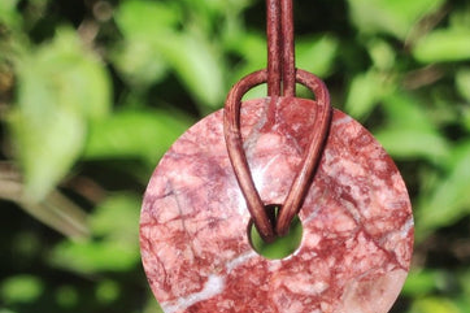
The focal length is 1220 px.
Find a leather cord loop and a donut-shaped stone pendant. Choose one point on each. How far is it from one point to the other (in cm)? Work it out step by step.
Leather cord loop: pixel (305, 166), depth ≈ 18.8 cm
Donut-shaped stone pendant: pixel (296, 282), depth ≈ 19.4 cm
Gap in the image plane ≈ 1.8 cm
Depth gap = 19.4 − 18.8 = 0.6 cm
Straight-line distance = √(gap in the image plane² + depth gap²) = √(1.8² + 0.6²) = 1.9 cm
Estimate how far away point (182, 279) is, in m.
0.195
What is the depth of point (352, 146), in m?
0.196
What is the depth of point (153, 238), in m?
0.196
